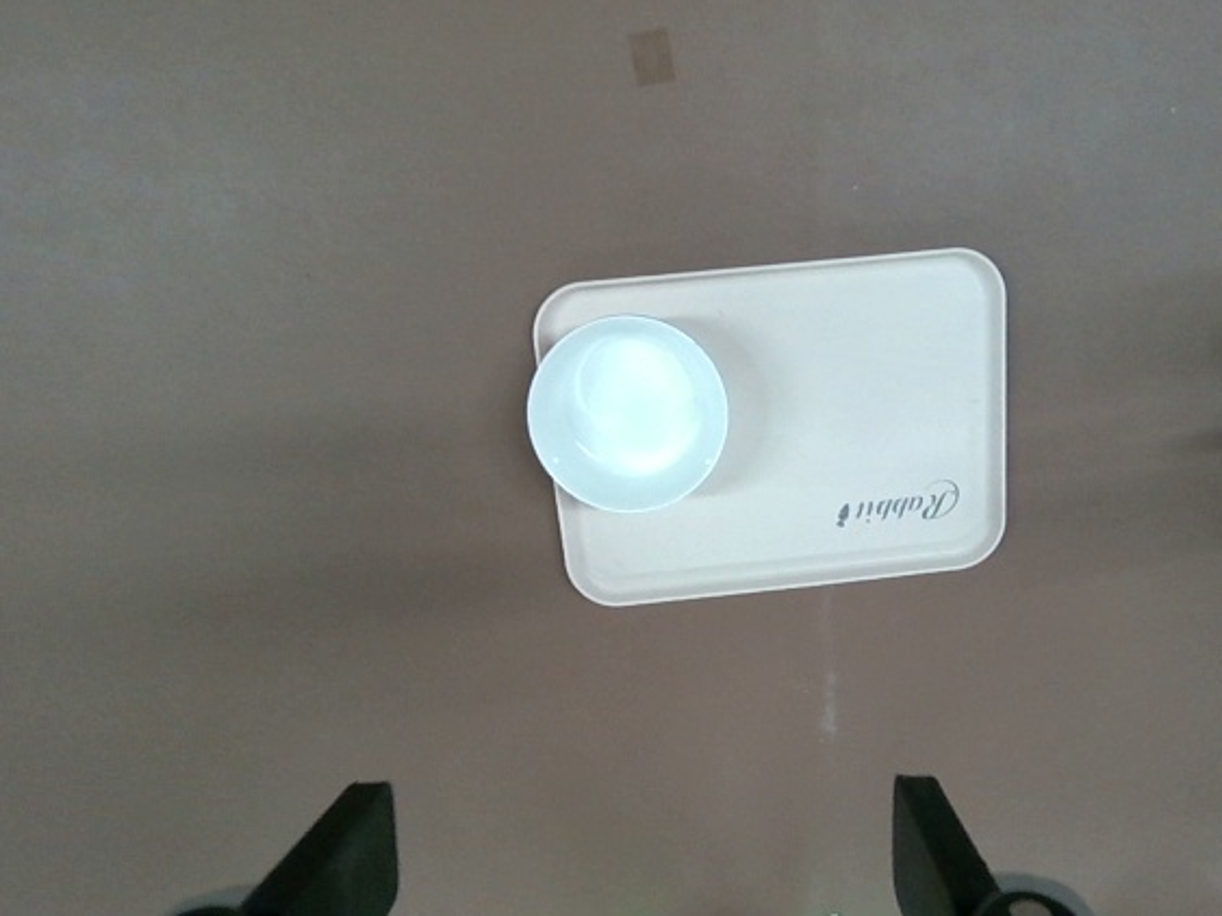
Looking at the picture, what's the actual width of the white bowl at <630, 402>? No need to be exact. 0.12m
Give me the range from the camera to the white bowl at <630, 402>. No need to be exact. 0.54m
